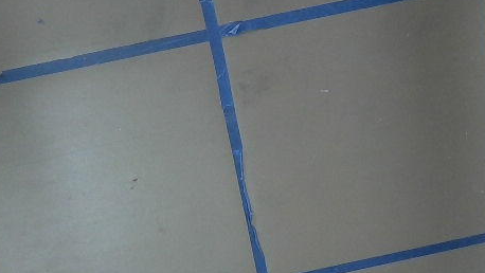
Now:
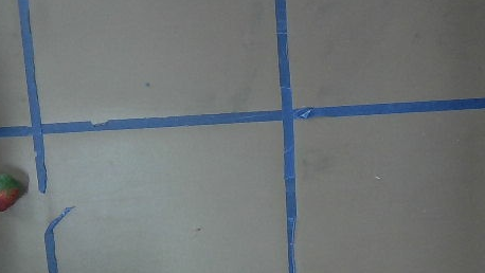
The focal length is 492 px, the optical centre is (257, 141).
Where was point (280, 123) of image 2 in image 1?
[206, 44]
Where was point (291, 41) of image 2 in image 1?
out of view
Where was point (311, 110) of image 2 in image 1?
[240, 24]
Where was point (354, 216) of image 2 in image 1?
[305, 137]
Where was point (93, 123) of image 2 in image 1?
out of view
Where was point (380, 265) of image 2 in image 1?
[341, 185]
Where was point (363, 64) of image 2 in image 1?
out of view
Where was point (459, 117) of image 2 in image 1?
[406, 9]
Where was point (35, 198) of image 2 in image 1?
out of view
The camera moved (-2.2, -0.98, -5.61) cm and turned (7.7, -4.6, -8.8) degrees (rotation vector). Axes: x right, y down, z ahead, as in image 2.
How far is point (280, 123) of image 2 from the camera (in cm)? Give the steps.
In image 1: (206, 44)
Lens distortion: small
Corrected for the turn = (206, 44) rotated by (-7.7, 4.6, 8.8) degrees = (256, 108)
Shift in x = 256 − 280 = -24 px
Pixels from centre = 256 − 257 = -1 px
Depth = (focal length × move right − pixels from centre × move ahead) ÷ shift = (492 × (-2.2) − (-1) × (-5.61)) ÷ (-24) = (-1082.4 − 5.61) ÷ (-24) = -1088.01 ÷ (-24) = 45.3 cm
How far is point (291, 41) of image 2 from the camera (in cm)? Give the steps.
In image 1: out of view, so can't triangulate
Depth ≈ 45.0 cm
